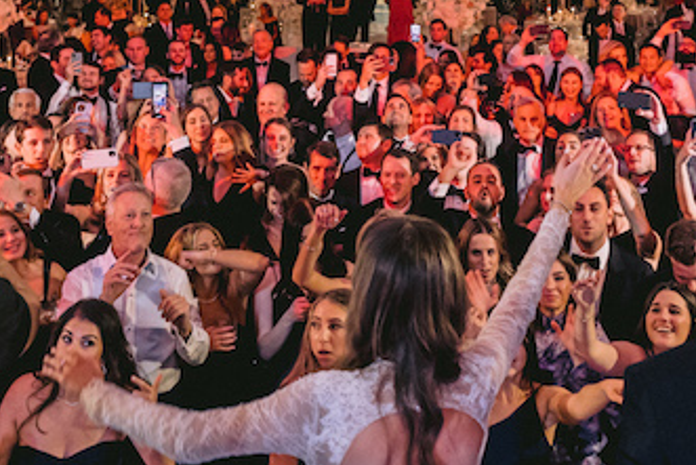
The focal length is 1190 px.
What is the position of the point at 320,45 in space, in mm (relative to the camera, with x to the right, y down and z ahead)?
(-287, -1971, 12529)

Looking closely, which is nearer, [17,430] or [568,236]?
[17,430]

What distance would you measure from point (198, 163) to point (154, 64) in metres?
4.01

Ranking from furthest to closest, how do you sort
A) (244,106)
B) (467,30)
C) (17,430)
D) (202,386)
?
1. (467,30)
2. (244,106)
3. (202,386)
4. (17,430)

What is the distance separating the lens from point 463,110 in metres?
5.68

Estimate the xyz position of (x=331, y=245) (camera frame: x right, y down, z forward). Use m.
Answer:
(-0.06, 0.04, 4.17)

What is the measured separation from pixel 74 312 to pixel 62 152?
245cm

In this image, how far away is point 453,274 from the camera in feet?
5.51

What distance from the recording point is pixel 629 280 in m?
3.77

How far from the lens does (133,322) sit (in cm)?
361

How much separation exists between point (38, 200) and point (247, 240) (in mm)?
802

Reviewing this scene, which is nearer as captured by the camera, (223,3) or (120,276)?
(120,276)

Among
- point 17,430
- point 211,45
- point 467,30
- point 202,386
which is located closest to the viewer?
point 17,430

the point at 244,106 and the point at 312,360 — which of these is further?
the point at 244,106

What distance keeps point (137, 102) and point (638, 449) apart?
17.2ft

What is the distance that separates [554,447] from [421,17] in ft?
35.4

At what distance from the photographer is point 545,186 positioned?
4.53 m

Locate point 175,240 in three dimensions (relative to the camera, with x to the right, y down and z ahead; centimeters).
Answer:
(-56, 3, 387)

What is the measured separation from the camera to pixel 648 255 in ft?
13.2

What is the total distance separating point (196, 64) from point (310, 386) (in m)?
7.15

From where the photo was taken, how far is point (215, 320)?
149 inches

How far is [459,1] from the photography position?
1131 centimetres

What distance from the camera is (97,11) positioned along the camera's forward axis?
11.4 metres
